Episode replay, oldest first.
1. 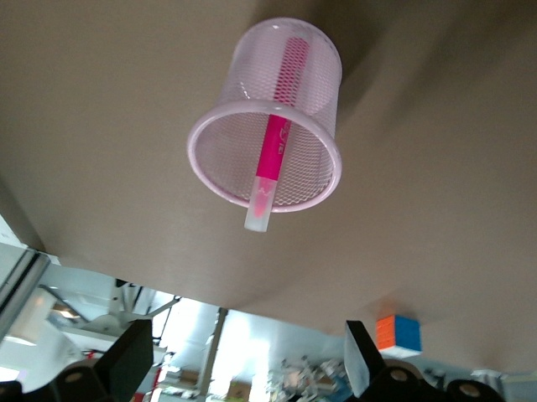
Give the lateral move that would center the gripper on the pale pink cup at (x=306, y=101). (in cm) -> right by 2.8
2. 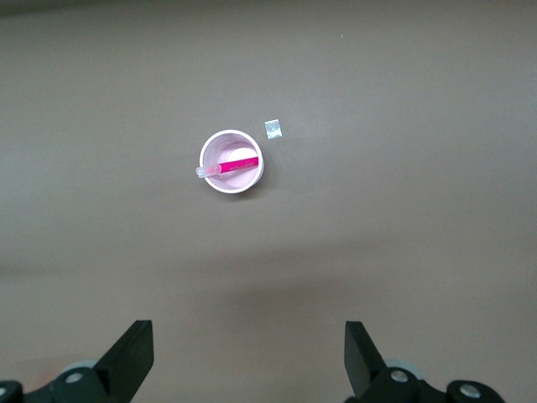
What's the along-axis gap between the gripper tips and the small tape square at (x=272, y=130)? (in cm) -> 40.4
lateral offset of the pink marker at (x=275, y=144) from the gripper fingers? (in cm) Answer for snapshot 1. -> right by 1.3
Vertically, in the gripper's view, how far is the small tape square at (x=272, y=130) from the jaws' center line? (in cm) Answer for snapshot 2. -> up by 15.4
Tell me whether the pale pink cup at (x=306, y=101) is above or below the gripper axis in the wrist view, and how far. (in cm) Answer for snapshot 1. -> up by 11.4
